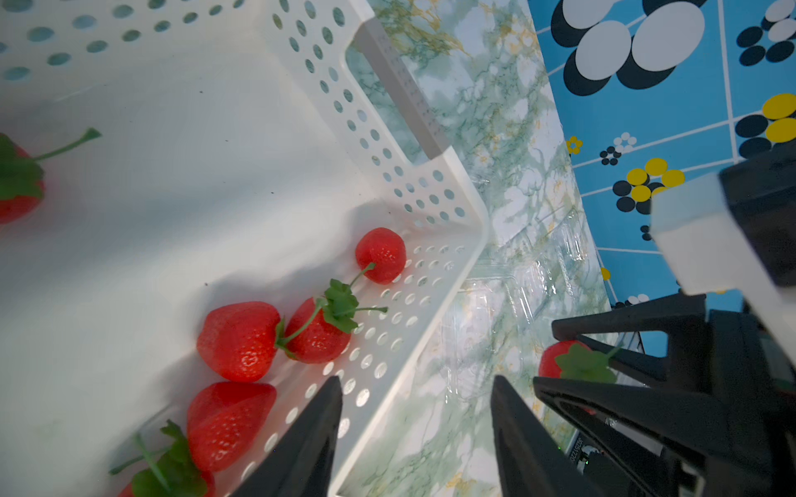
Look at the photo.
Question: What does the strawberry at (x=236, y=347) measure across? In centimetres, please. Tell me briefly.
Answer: The strawberry at (x=236, y=347): about 4.1 cm.

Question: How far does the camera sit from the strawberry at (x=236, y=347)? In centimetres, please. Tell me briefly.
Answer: Approximately 14.8 cm.

